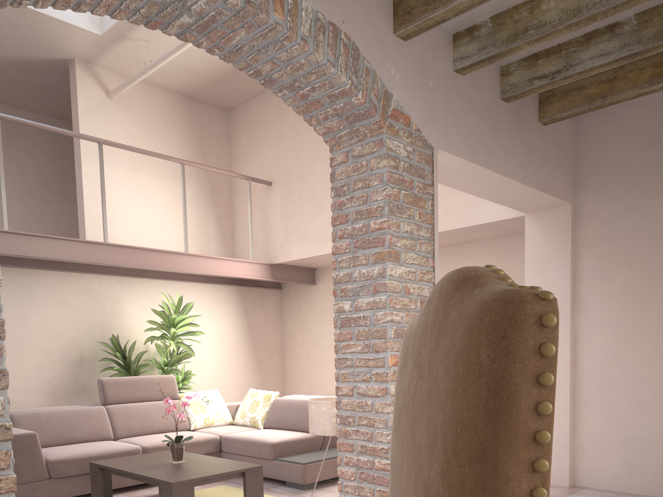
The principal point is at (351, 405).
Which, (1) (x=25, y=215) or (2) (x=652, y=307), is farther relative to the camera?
(1) (x=25, y=215)

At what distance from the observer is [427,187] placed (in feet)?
10.5

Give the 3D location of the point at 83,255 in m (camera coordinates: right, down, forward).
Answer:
(-2.50, -1.40, 5.49)

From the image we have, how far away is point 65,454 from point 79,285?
236 cm

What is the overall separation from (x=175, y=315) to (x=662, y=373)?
4677 millimetres

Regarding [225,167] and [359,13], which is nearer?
[359,13]

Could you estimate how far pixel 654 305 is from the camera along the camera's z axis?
14.0ft

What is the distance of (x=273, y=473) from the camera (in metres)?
5.07

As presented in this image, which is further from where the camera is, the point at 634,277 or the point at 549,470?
the point at 634,277

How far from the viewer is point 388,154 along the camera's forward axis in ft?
9.71

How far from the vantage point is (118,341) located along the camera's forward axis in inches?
244

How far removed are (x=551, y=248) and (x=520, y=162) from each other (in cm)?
96

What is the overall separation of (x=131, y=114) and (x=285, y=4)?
4.95 m

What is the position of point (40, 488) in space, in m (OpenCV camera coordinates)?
(-2.34, 0.62, 4.41)

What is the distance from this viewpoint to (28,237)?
514cm

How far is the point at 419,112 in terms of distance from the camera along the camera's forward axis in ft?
10.2

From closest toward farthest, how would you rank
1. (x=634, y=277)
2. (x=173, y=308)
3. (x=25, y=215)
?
(x=634, y=277)
(x=173, y=308)
(x=25, y=215)

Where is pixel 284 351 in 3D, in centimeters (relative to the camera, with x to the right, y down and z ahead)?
(-93, -76, 818)

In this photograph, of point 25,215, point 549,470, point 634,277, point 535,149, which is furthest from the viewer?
point 25,215

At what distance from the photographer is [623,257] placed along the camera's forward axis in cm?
440

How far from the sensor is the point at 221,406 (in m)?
6.22

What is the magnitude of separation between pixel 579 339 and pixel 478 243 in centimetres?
181

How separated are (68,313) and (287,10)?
15.0ft
